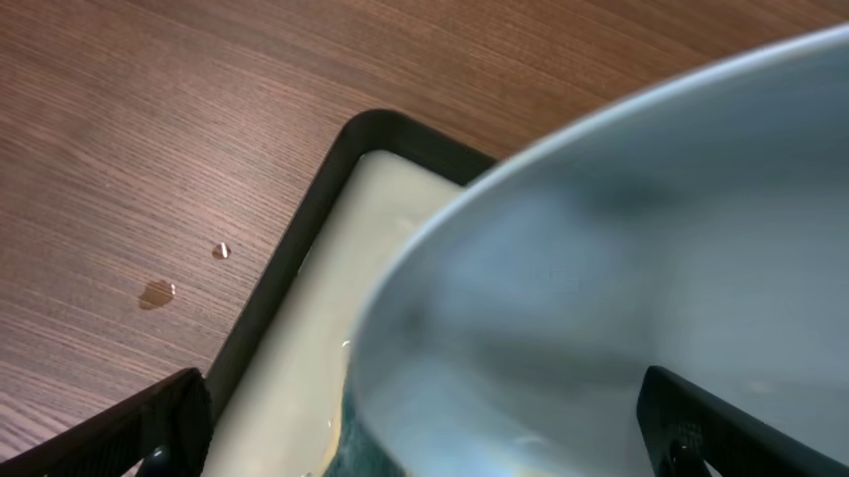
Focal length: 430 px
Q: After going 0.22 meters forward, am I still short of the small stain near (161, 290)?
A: no
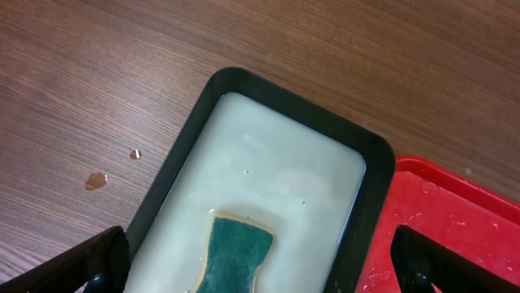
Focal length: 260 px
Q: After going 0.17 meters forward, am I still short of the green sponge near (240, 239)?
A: no
